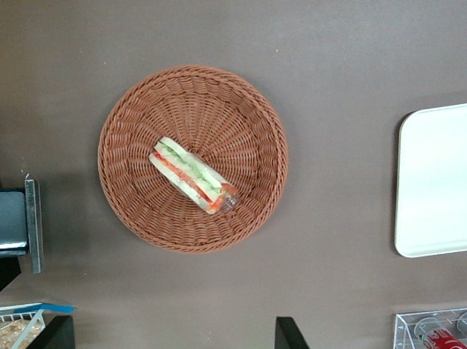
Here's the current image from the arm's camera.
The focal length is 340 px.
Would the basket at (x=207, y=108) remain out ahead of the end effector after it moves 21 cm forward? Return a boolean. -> true
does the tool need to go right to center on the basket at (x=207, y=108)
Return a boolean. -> true
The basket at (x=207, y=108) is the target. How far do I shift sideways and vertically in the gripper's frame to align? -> right by 2.1 cm, up by 15.1 cm
